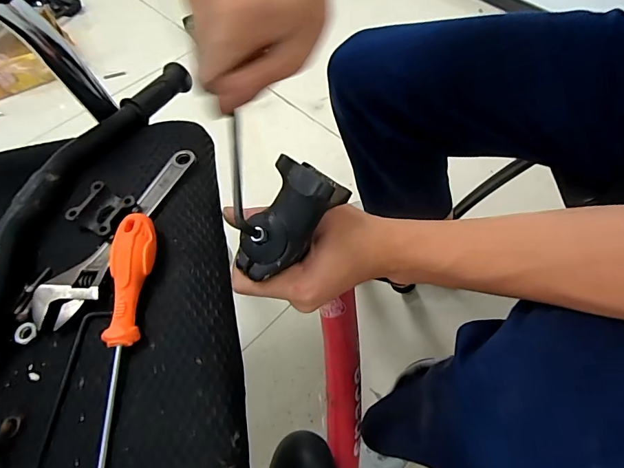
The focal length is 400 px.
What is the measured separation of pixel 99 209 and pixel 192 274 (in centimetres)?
10.9

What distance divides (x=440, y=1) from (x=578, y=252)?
1408mm

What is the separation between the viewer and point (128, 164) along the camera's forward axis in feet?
1.280

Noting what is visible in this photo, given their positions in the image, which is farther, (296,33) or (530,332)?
(530,332)

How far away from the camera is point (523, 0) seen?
1.269 m

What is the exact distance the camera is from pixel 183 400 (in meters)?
0.285

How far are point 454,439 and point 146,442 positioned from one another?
201 mm

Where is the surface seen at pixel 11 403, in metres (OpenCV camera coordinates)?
(-0.215, 0.122, 0.291)

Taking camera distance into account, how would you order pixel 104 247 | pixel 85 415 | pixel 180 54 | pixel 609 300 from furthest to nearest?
pixel 180 54 → pixel 104 247 → pixel 85 415 → pixel 609 300

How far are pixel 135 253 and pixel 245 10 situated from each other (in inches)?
7.87

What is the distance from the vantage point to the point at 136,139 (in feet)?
1.341

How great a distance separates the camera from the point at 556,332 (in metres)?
0.255

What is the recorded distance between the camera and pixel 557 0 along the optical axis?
112.9 cm

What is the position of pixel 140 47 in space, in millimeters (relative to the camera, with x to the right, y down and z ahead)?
(-513, -557, 1209)

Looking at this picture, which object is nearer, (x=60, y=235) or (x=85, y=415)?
(x=85, y=415)

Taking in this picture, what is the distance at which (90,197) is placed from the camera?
1.163 feet

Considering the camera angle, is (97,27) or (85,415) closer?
(85,415)

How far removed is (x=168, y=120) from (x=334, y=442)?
39.7cm

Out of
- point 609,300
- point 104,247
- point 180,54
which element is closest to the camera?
point 609,300

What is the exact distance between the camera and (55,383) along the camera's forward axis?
29.7 cm

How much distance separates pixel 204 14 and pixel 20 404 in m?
0.293

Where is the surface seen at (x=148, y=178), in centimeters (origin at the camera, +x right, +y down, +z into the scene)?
(-15.5, -5.3, 38.3)

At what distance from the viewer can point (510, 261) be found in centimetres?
26.2
